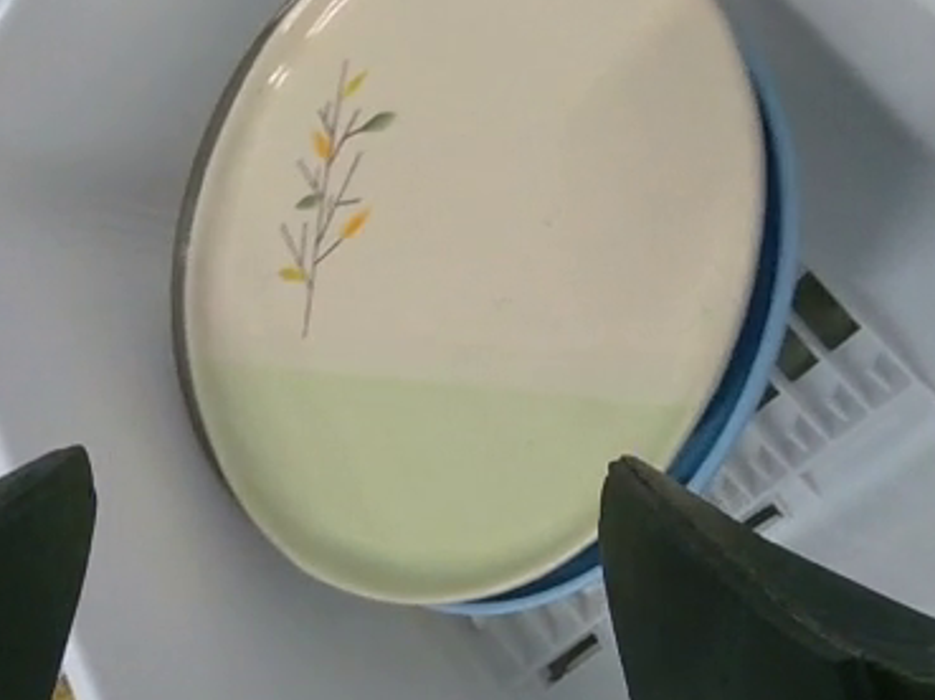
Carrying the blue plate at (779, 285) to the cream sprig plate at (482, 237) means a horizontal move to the left in the frame.
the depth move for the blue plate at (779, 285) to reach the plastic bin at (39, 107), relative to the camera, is farther
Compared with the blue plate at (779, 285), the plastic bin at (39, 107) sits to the left in the photo.
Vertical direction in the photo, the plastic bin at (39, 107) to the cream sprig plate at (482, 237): down.
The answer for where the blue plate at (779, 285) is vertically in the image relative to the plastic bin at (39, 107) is down.
